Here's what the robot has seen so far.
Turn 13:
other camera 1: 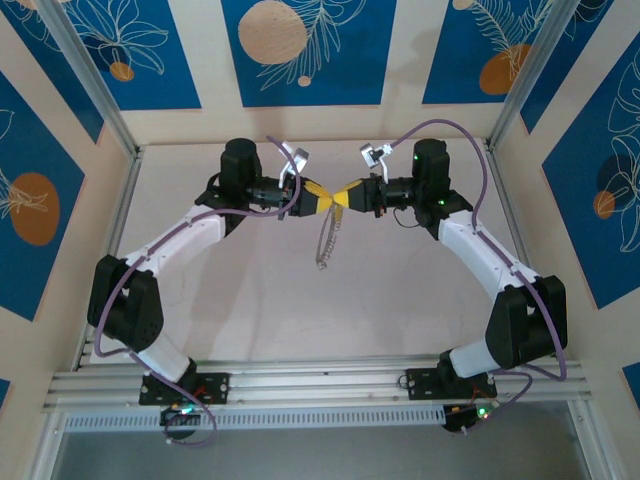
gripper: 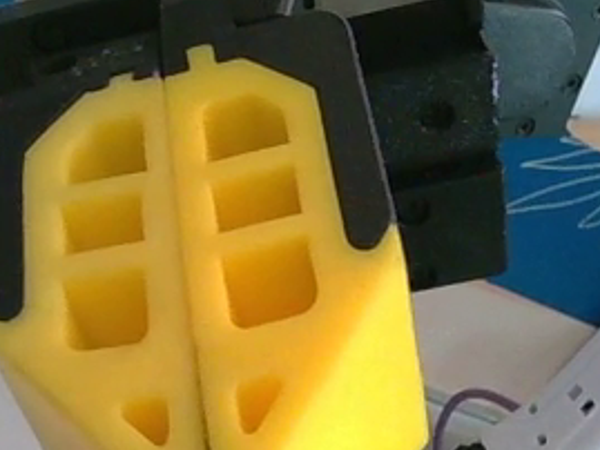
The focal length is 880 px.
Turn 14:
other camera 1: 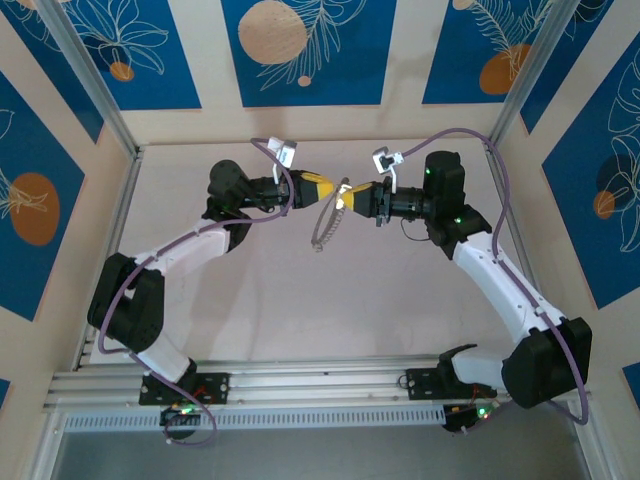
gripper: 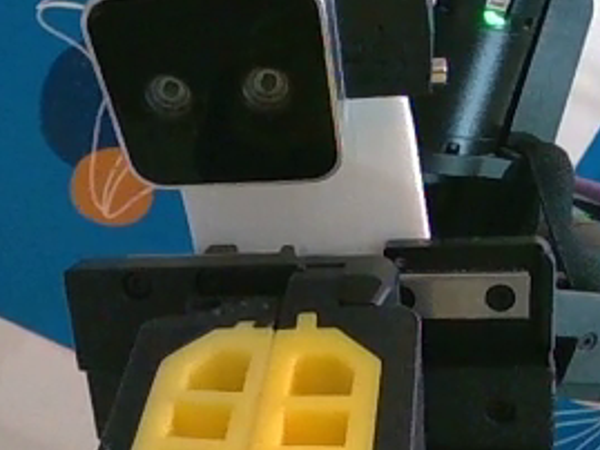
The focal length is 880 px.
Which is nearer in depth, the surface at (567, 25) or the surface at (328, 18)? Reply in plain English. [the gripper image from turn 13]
It looks like the surface at (328, 18) is nearer.
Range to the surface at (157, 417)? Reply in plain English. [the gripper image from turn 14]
143 mm from the camera.
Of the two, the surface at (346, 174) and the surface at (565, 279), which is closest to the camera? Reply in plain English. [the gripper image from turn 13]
Should be the surface at (346, 174).
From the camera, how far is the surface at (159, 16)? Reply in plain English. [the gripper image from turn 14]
I'd estimate 151 mm.
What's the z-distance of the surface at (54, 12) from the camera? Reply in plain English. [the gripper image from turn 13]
It's about 134 mm away.
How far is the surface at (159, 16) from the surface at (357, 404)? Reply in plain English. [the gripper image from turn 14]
It's about 73 mm.
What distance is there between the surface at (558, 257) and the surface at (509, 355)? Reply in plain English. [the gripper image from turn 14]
Around 92 mm.
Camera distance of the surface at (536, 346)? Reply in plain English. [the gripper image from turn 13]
Maybe 840 mm.
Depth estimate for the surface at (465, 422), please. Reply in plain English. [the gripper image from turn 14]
Around 181 mm.
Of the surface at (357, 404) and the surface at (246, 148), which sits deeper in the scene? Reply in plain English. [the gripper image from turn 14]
Looks like the surface at (246, 148).
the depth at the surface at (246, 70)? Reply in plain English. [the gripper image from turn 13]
I'd estimate 118 mm.
